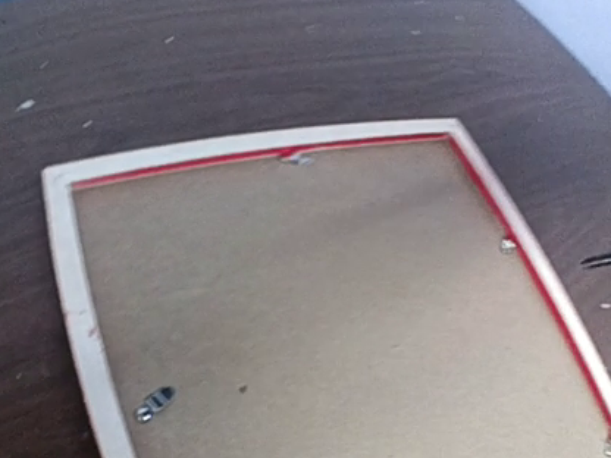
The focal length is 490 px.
Of pixel 517,449 and pixel 228,25, the camera is farther from pixel 228,25.
Of pixel 160,78 and pixel 434,306, the camera is farther from pixel 160,78.
Of pixel 251,184 and pixel 127,385, the camera is farther from pixel 251,184.
Pixel 228,25 lies at a distance from pixel 586,411 of about 448mm.
The 3D distance between pixel 517,449 and pixel 127,385 comes to 237mm.
The segment joining pixel 160,78 and pixel 251,184 has a length of 134mm.
The camera depth at pixel 586,411 is 301mm.
